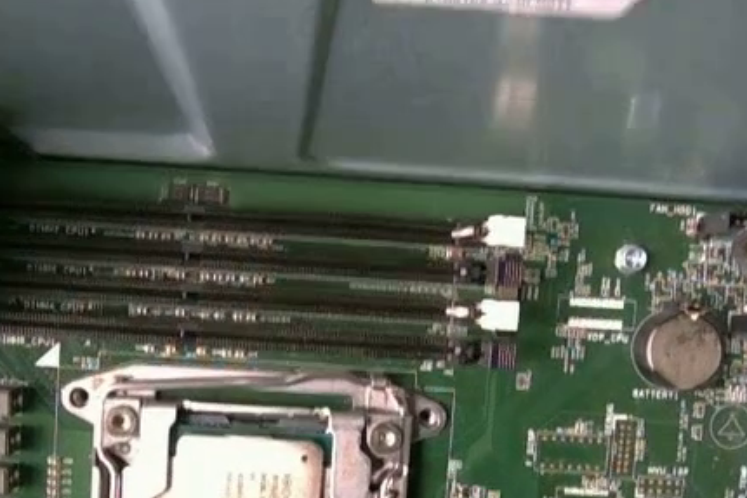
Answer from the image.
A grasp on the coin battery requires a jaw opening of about 24 mm.
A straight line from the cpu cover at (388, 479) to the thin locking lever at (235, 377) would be 49 mm long.
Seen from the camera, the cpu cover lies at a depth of 182 mm.
